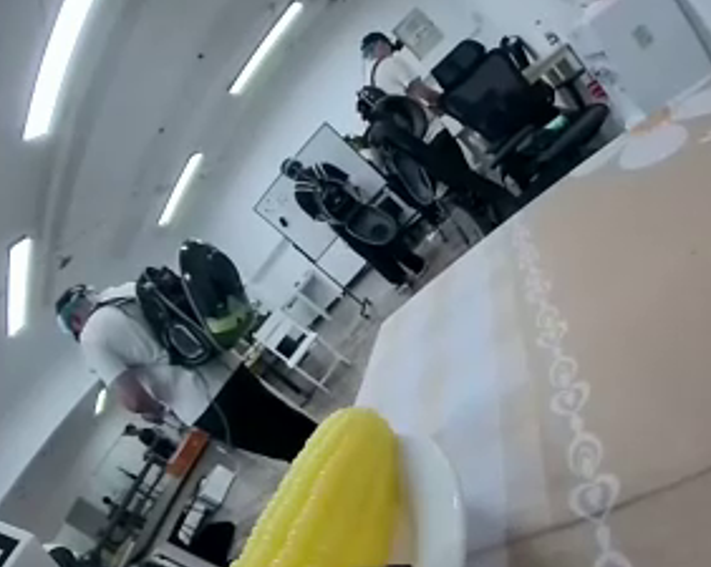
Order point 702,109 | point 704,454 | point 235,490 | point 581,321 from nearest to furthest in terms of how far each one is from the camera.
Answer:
point 704,454
point 581,321
point 702,109
point 235,490

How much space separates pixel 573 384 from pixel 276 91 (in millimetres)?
5112

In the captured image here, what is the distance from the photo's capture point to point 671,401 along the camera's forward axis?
0.298 feet

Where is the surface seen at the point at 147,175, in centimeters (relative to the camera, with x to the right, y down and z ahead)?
(-256.4, -139.6, 464.4)

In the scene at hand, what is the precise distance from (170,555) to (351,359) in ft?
7.934

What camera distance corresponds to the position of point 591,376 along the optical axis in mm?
130

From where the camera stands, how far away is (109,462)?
13.434 feet

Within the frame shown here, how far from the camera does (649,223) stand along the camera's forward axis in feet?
0.560

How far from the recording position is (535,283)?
22.5 centimetres

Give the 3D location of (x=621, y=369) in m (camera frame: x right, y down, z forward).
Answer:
(0.102, 0.029, 0.120)

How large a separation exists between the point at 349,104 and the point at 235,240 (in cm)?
217.9

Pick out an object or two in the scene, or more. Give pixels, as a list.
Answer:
- corn (311, 502)

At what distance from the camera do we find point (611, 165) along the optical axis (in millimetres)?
262

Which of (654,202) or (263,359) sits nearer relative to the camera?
(654,202)

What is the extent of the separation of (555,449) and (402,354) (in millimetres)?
210

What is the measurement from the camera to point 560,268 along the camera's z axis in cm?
21.4

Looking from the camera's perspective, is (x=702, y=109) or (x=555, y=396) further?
(x=702, y=109)

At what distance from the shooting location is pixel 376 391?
1.020ft
